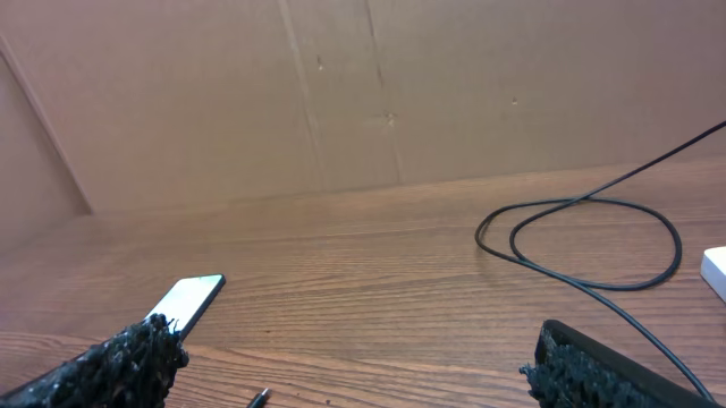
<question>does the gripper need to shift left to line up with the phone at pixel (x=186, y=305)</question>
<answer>yes</answer>
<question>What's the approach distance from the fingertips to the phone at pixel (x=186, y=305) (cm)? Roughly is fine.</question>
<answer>About 29 centimeters along the axis.</answer>
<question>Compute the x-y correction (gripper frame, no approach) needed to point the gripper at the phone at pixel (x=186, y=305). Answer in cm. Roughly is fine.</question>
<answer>Move 22 centimeters left and 23 centimeters down.</answer>
